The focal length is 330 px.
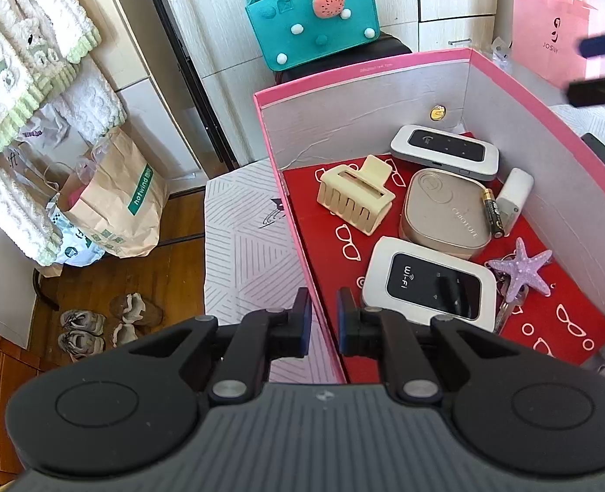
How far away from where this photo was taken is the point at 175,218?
3.950 ft

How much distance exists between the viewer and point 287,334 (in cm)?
10.1

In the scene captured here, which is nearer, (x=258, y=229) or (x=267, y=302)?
(x=267, y=302)

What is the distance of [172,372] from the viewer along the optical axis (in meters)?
0.065

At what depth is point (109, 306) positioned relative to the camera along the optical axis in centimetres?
107.2

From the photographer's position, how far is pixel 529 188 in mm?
216

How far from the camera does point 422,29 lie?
2.751 ft

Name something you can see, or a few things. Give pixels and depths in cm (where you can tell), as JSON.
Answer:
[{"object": "Wi-Fi router", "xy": [432, 283], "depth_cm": 20.7}, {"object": "brown paper bag", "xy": [118, 203], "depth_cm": 84.0}, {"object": "pink box", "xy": [536, 93]}, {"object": "white charger", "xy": [514, 196], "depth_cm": 21.2}, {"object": "pink paper bag", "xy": [545, 32], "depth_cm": 56.8}, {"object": "purple starfish", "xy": [521, 270], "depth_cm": 20.1}]

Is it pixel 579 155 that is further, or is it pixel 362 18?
pixel 362 18

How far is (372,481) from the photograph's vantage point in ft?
0.130

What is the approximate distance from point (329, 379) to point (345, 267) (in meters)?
0.080

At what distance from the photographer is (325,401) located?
0.059 meters

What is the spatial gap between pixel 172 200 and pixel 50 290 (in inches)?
28.75

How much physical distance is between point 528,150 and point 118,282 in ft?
4.292

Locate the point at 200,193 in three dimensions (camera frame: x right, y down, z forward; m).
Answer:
(-0.412, -0.207, 1.252)

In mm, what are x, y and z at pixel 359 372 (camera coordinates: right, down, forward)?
(34, 78, 188)

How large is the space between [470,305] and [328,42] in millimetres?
707

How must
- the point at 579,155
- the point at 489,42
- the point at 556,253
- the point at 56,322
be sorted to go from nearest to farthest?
the point at 579,155, the point at 556,253, the point at 489,42, the point at 56,322
